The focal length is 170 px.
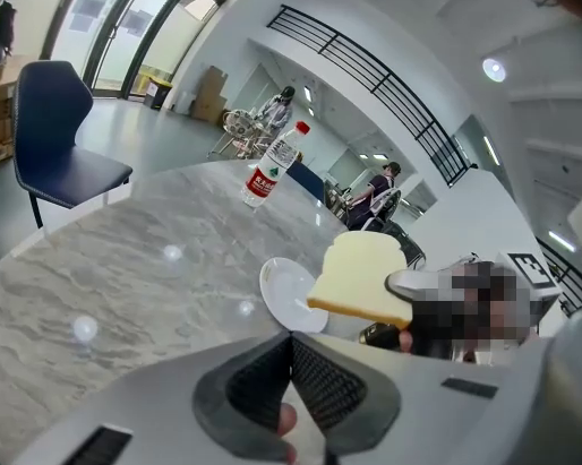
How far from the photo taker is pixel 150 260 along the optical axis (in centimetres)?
16.9

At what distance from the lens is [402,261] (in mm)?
181

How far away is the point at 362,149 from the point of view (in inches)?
200.59

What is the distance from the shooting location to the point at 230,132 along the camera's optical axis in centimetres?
208.7

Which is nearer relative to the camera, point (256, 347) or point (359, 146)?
point (256, 347)

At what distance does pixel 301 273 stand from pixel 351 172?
599.1cm

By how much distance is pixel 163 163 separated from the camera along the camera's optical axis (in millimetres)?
1656

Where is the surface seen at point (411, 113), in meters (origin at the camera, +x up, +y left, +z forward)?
(2.841, -2.805, 3.138)

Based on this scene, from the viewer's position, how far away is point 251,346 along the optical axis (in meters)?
0.08

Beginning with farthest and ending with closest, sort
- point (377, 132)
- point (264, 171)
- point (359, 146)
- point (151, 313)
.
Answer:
point (359, 146), point (377, 132), point (264, 171), point (151, 313)

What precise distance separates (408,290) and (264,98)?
6083 mm

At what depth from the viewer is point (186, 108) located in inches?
119.63

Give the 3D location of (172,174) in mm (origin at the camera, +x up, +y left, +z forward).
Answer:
(123, 240, 302)

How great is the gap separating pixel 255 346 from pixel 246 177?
0.53 metres

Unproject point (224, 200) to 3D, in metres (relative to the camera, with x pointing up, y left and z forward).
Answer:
(0.071, 0.145, 0.359)

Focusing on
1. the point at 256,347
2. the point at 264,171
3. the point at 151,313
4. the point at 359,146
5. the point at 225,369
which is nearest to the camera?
the point at 225,369

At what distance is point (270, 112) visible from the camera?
2.55 m

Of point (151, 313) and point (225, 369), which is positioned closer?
point (225, 369)

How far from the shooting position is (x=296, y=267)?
1.142 ft

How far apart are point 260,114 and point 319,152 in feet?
11.27

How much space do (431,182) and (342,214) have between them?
3082mm

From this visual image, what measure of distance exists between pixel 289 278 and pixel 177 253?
195 millimetres

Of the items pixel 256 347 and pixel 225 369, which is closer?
pixel 225 369
